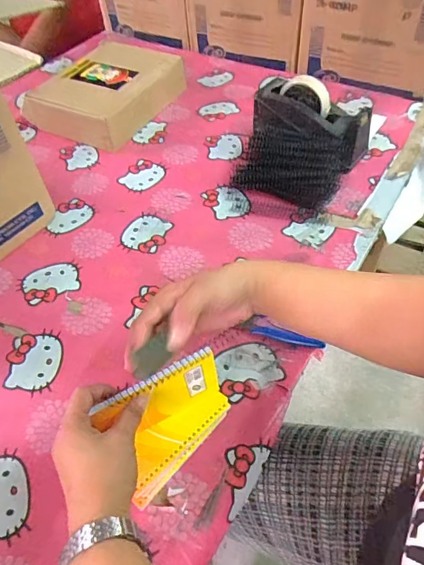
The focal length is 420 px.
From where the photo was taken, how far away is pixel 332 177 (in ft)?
2.218

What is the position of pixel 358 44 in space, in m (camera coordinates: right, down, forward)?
(0.287, -0.464, 0.824)

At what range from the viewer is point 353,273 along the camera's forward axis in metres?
0.403

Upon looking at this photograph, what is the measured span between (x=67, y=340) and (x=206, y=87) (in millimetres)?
658

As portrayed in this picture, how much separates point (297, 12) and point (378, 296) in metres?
0.722

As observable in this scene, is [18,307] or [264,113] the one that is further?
[264,113]

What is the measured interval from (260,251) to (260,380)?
0.207 m

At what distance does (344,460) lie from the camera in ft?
1.493

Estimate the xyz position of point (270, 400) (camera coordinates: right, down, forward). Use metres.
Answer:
(0.068, 0.136, 0.489)

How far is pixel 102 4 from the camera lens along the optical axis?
3.516 ft

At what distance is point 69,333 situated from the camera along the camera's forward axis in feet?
1.853

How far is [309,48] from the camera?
2.887ft

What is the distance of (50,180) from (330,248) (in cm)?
49.6

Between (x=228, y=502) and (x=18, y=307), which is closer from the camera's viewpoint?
(x=228, y=502)

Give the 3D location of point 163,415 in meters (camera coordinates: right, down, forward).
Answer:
(-0.053, 0.144, 0.456)

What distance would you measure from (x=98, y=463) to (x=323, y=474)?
0.245 meters

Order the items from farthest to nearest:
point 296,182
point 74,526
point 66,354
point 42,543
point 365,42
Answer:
1. point 365,42
2. point 296,182
3. point 66,354
4. point 42,543
5. point 74,526

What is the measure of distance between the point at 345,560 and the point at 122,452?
251 millimetres

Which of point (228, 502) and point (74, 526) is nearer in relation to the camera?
point (74, 526)

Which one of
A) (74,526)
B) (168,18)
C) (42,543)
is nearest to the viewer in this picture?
(74,526)

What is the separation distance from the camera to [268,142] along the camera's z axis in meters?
0.716

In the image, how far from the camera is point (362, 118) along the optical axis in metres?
0.677

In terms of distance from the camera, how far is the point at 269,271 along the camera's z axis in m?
0.410
